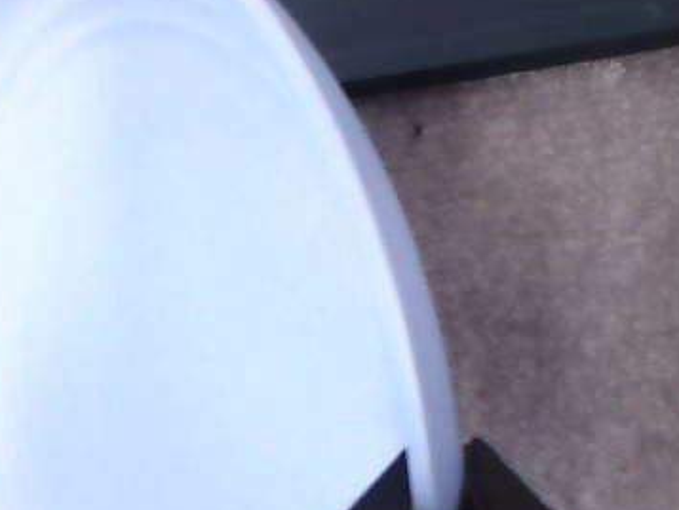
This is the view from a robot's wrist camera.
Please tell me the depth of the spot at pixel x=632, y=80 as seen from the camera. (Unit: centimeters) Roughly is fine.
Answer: 22 centimeters
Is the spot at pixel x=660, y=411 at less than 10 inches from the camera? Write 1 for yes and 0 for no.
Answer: 1
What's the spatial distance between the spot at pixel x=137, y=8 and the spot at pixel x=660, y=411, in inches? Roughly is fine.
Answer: 6 inches
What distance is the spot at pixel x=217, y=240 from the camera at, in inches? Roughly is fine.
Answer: 6 inches
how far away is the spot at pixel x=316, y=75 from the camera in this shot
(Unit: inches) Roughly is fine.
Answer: 4 inches
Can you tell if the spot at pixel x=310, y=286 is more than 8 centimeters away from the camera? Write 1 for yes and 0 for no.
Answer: 1
